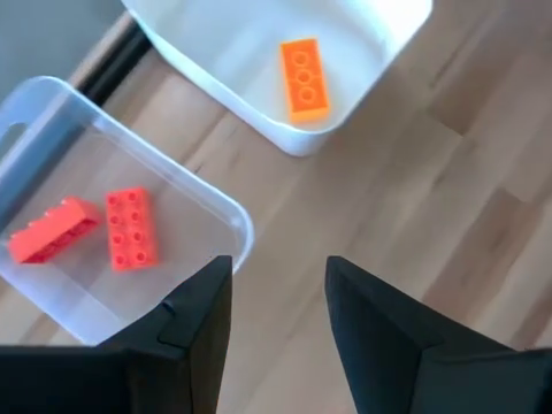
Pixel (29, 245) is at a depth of twenty-seven centimetres.
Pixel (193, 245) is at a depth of thirty centimetres.
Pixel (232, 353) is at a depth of twenty-nine centimetres.
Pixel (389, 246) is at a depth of thirty centimetres.
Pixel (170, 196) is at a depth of thirty-one centimetres.
